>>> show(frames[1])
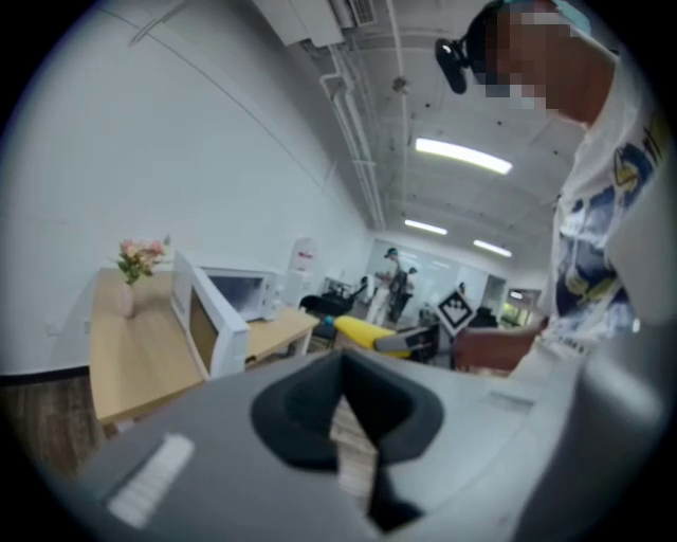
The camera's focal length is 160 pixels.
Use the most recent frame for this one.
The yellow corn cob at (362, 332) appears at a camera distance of 0.29 m.
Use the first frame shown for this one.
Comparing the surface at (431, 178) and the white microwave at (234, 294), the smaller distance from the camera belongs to the white microwave at (234, 294).
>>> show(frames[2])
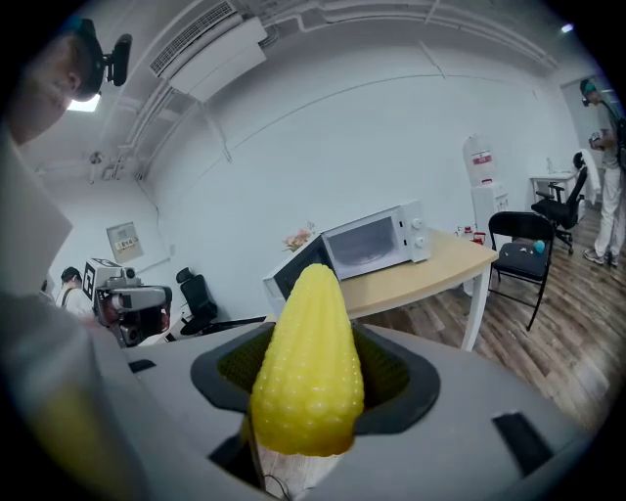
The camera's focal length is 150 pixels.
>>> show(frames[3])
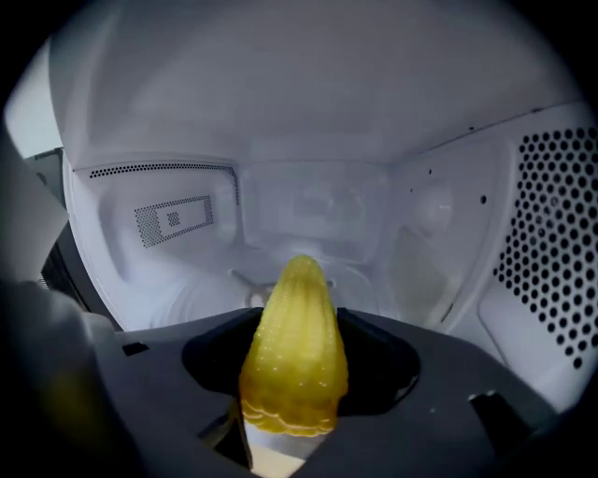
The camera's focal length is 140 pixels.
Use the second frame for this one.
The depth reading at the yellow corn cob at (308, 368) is 0.08 m.
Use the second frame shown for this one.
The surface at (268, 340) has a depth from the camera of 0.10 m.
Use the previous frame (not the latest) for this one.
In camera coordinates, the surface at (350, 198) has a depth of 1.30 m.
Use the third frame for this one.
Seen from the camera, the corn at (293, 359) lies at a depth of 0.06 m.
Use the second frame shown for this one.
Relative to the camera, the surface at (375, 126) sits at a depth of 1.09 m.
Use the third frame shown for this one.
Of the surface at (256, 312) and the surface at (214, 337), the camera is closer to the surface at (214, 337).
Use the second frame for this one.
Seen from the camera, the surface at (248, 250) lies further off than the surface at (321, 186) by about 0.29 m.
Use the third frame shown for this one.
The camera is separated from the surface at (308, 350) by 0.07 m.
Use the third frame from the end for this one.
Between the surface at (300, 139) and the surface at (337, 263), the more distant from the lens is the surface at (337, 263).
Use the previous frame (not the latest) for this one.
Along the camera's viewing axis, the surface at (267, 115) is 1.21 m out.
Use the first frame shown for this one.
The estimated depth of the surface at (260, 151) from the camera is 1.23 m.
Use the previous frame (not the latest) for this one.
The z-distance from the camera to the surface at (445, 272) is 0.41 m.
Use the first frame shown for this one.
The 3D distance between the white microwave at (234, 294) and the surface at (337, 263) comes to 3.14 m.
